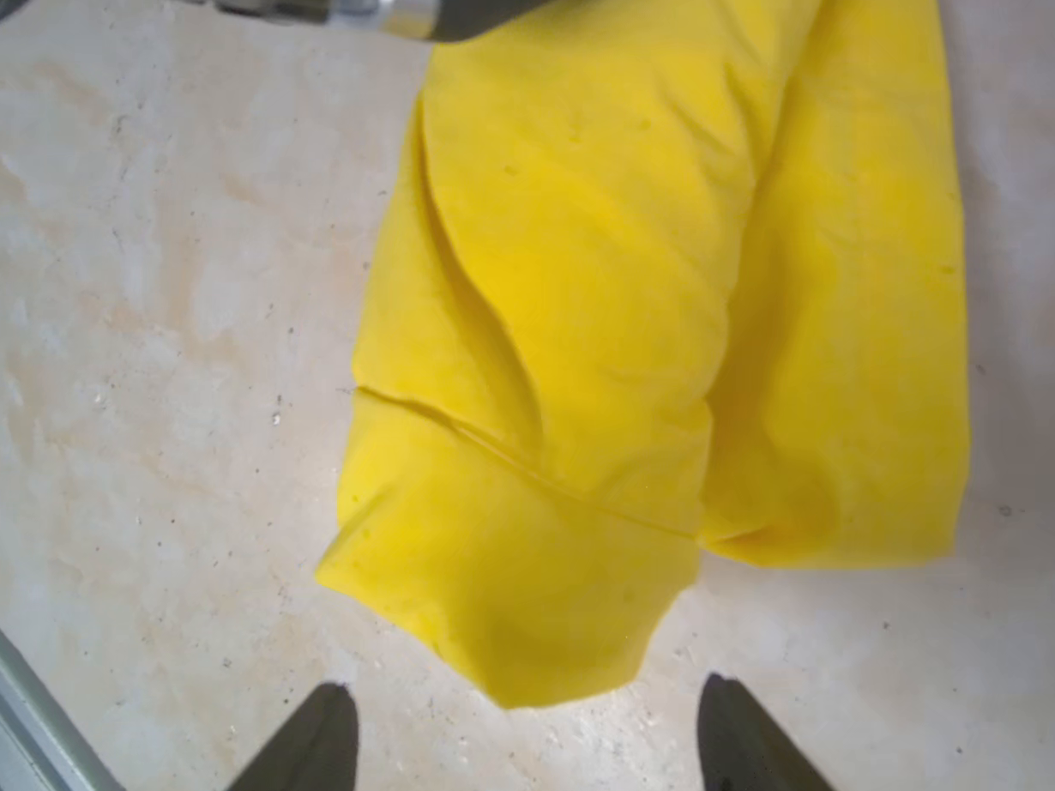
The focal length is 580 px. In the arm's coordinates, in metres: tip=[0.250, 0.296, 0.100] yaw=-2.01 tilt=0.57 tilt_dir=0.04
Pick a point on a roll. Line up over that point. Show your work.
Roll: pixel (654, 306)
Going straight down, the gripper lands at: (592, 622)
Error right in the image ≈ 0.014 m
Error up in the image ≈ 0.061 m
Image right, in the arm's axes = (cos(yaw), sin(yaw)) = (cos(-2.01), sin(-2.01)) = (-0.425, -0.905)
Image up, in the arm's axes = (-sin(yaw), cos(yaw)) = (0.905, -0.425)
Move = error right · image right + error up · image up = 0.014 · (-0.425, -0.905) + 0.061 · (0.905, -0.425) = (0.049, -0.039) m
New position = tip + move = (0.250, 0.296) + (0.049, -0.039) = (0.299, 0.257) m
Distance to move = √(0.049² + (-0.039)²) = 0.063 m
Lined up to begin with (within 0.02 m)? 0.063 ≥ 0.02, so no
